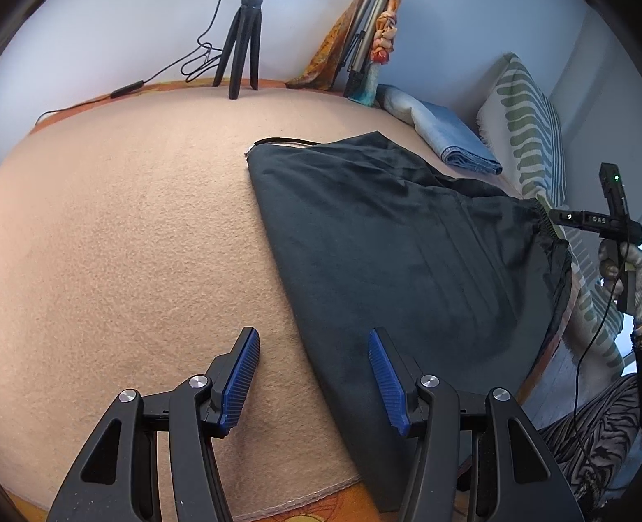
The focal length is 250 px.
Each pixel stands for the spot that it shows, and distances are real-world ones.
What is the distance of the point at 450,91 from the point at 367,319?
2.479ft

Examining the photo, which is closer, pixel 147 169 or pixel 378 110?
pixel 147 169

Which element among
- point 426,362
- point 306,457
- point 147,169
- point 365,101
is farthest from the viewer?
point 365,101

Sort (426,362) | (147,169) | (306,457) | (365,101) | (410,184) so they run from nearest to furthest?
(306,457), (426,362), (147,169), (410,184), (365,101)

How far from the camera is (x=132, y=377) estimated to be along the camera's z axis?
0.278ft

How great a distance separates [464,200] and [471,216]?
0.022 metres

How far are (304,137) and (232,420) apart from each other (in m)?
0.267

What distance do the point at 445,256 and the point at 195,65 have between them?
45.4cm

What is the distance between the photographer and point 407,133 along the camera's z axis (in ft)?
1.242

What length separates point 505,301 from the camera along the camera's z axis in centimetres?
18.2

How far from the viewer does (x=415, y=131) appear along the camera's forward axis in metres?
0.403

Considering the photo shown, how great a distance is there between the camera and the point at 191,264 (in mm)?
130

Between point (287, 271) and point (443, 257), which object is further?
point (443, 257)

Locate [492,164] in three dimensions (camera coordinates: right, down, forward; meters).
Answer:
(0.334, -0.190, 0.390)

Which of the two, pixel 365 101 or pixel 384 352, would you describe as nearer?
pixel 384 352

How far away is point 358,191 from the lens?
0.192m

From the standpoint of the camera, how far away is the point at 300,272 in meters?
0.135

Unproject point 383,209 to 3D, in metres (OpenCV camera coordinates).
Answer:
(0.048, -0.040, 0.192)

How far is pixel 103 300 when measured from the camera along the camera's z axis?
0.099 m

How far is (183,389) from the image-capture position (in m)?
0.067

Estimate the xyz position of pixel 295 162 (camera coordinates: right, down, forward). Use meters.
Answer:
(-0.019, -0.077, 0.189)

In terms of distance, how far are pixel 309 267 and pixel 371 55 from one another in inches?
17.26

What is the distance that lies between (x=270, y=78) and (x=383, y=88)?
0.759 ft
